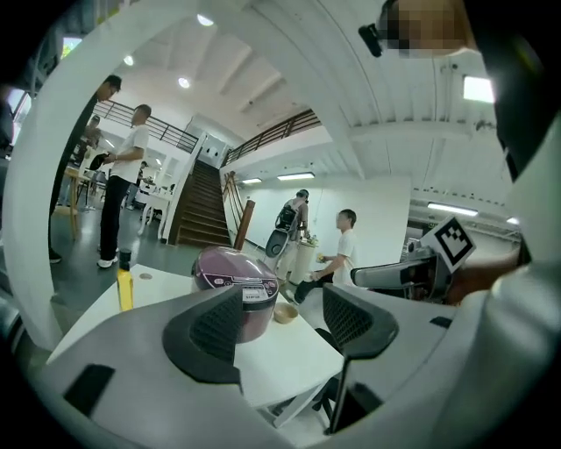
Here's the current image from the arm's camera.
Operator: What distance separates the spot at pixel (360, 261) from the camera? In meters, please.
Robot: around 2.275 m
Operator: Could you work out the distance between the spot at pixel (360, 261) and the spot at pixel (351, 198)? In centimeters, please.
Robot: around 134.7 cm
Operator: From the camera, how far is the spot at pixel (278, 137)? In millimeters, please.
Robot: around 3103 mm
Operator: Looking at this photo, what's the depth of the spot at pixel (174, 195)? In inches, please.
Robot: around 73.9 in
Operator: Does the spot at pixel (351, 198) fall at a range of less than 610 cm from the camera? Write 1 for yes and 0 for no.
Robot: 1
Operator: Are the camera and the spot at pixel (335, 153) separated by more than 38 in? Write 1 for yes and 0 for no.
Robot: 1
